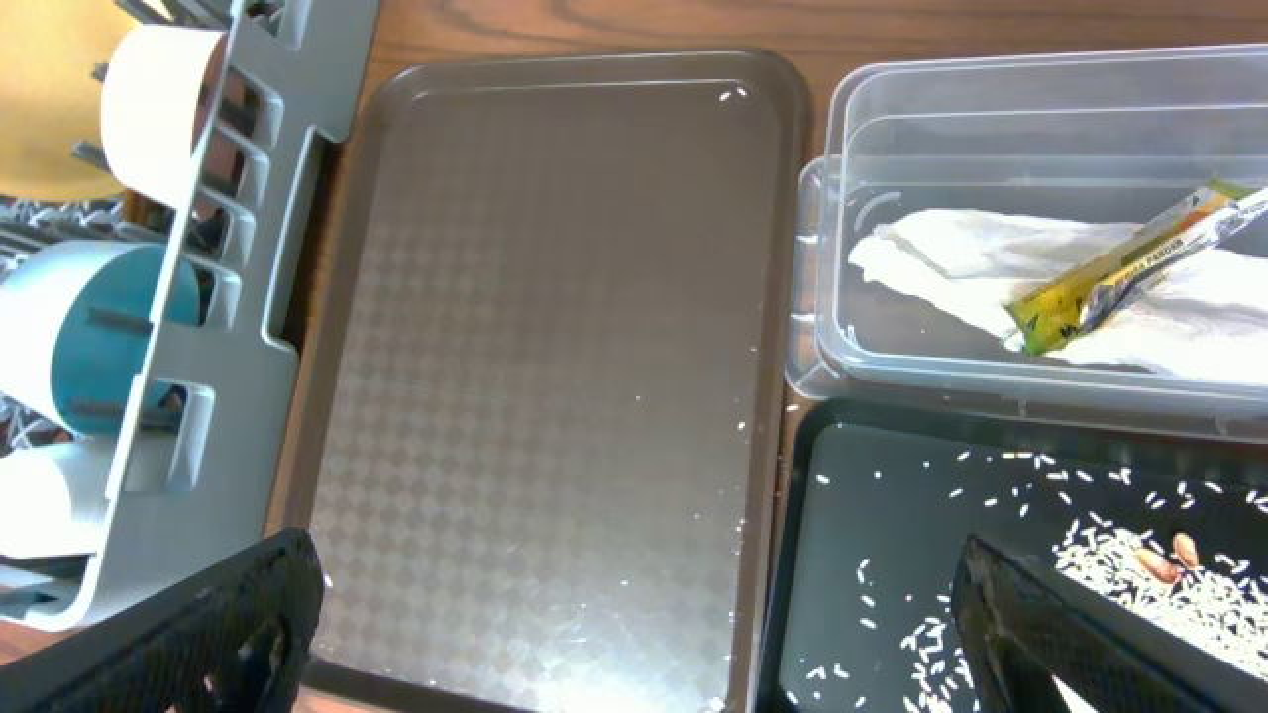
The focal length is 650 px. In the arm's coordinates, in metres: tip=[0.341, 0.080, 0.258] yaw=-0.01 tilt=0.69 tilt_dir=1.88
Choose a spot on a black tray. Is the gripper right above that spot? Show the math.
Black tray: at (892, 521)
Where the gripper would land: (753, 525)
Offset right in the image ≈ 0.071 m
Offset up in the image ≈ 0.003 m
Image right, in the arm's axes = (cos(yaw), sin(yaw)) = (cos(-0.01), sin(-0.01)) = (1.000, -0.010)
Image up, in the arm's axes = (-sin(yaw), cos(yaw)) = (0.010, 1.000)
Move = offset right · image right + offset up · image up = 0.071 · (1.000, -0.010) + 0.003 · (0.010, 1.000) = (0.071, 0.002) m
Goal = tip + move = (0.341, 0.080) + (0.071, 0.002) = (0.412, 0.082) m
Distance to move = √(0.071² + 0.002²) = 0.071 m
Lined up (within 0.02 m)? 0.071 ≥ 0.02, so no
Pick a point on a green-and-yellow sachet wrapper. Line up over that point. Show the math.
Green-and-yellow sachet wrapper: at (1058, 313)
Where the gripper would land: (753, 525)
Offset right in the image ≈ 0.143 m
Offset up in the image ≈ 0.096 m
Image right, in the arm's axes = (cos(yaw), sin(yaw)) = (cos(-0.01), sin(-0.01)) = (1.000, -0.010)
Image up, in the arm's axes = (-sin(yaw), cos(yaw)) = (0.010, 1.000)
Move = offset right · image right + offset up · image up = 0.143 · (1.000, -0.010) + 0.096 · (0.010, 1.000) = (0.144, 0.095) m
Goal = tip + move = (0.341, 0.080) + (0.144, 0.095) = (0.485, 0.175) m
Distance to move = √(0.144² + 0.095²) = 0.173 m
Already lined up (within 0.02 m)? 0.173 ≥ 0.02, so no
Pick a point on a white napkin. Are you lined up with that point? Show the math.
White napkin: at (961, 258)
Where the gripper would land: (753, 525)
Offset right in the image ≈ 0.111 m
Offset up in the image ≈ 0.133 m
Image right, in the arm's axes = (cos(yaw), sin(yaw)) = (cos(-0.01), sin(-0.01)) = (1.000, -0.010)
Image up, in the arm's axes = (-sin(yaw), cos(yaw)) = (0.010, 1.000)
Move = offset right · image right + offset up · image up = 0.111 · (1.000, -0.010) + 0.133 · (0.010, 1.000) = (0.112, 0.132) m
Goal = tip + move = (0.341, 0.080) + (0.112, 0.132) = (0.453, 0.212) m
Distance to move = √(0.112² + 0.132²) = 0.173 m
Lined up (within 0.02 m)? 0.173 ≥ 0.02, so no
